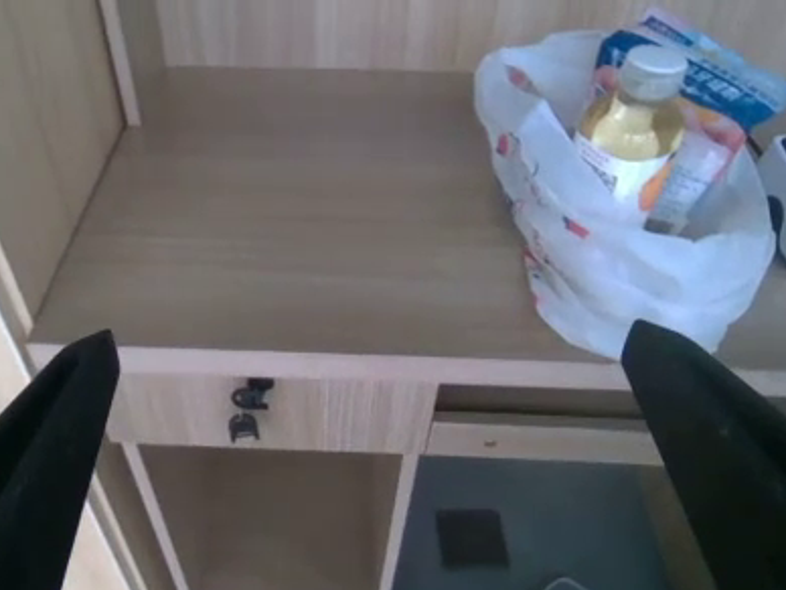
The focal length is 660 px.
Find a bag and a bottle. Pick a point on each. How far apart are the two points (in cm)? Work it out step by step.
Bag: at (614, 274), depth ≈ 46.0 cm
Bottle: at (633, 122), depth ≈ 45.1 cm
Offset in the image plane ≈ 10.4 cm
Depth offset = 46.0 − 45.1 = 0.9 cm
Straight-line distance = √(offset in the image plane² + depth offset²) = √(10.4² + 0.9²) = 10.4 cm
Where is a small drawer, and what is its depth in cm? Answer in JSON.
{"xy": [367, 416], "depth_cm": 56.8}
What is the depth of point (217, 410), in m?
0.559
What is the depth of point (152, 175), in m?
0.637
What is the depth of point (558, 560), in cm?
109.2
